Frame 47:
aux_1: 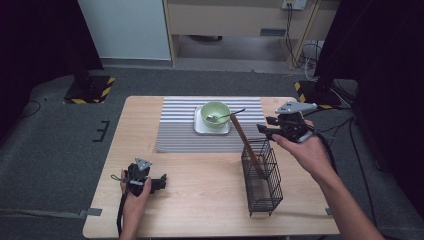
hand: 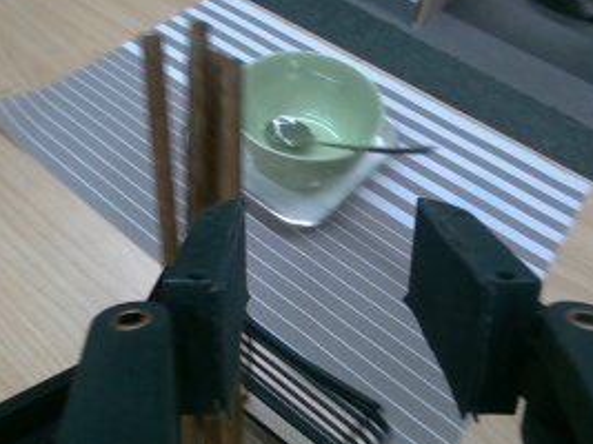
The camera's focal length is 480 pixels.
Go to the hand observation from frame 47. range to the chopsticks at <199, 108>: 17 cm.
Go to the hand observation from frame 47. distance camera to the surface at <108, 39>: 50 cm.
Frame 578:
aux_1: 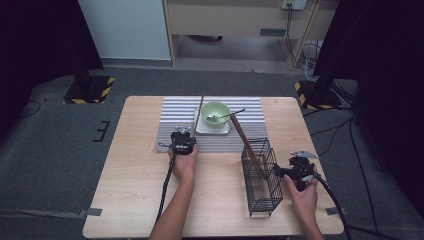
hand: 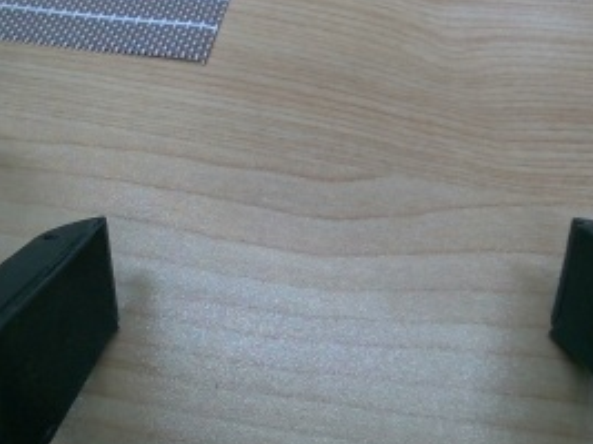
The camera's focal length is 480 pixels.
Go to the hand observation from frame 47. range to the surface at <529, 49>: 154 cm.
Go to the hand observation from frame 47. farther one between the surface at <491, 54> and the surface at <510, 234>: The surface at <491, 54>.
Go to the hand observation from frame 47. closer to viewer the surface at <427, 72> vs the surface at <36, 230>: The surface at <36, 230>.
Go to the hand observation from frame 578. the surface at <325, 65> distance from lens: 13 cm.
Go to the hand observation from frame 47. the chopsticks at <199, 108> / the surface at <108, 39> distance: 40 cm.
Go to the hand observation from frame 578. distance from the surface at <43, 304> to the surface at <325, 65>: 9 cm.
